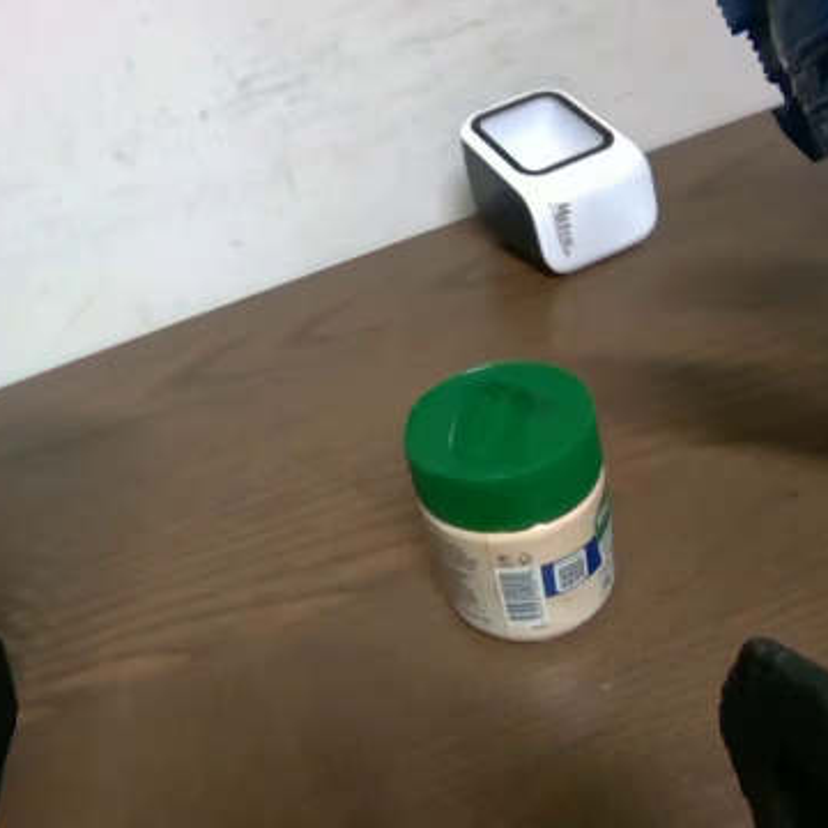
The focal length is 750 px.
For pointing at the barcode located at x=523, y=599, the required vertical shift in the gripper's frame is down.
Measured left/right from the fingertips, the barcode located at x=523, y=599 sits 5.7 cm right.
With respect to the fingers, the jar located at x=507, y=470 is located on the right.
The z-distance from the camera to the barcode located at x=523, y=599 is 26.2 cm.
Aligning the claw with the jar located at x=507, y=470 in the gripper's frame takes 4.6 cm right and 4.7 cm down.
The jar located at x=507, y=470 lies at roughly 23.6 cm from the camera.
